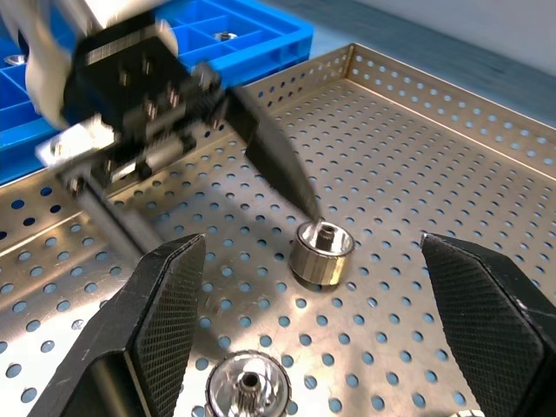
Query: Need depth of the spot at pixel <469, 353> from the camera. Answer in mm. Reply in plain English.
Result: The z-distance from the camera to the spot at pixel <469, 353> is 76 millimetres.
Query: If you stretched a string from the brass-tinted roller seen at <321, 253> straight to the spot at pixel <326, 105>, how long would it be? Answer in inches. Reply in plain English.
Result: The direct distance between the brass-tinted roller seen at <321, 253> and the spot at pixel <326, 105> works out to 8.5 inches.
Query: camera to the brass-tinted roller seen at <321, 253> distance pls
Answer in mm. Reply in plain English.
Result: Relative to the camera, the brass-tinted roller seen at <321, 253> sits at a depth of 191 millimetres.
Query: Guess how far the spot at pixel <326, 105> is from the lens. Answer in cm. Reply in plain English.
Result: The spot at pixel <326, 105> appears at a camera distance of 35.7 centimetres.
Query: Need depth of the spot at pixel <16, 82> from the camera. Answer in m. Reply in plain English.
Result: The estimated depth of the spot at pixel <16, 82> from the camera is 0.261 metres.
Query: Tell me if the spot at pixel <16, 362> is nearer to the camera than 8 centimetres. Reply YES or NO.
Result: NO
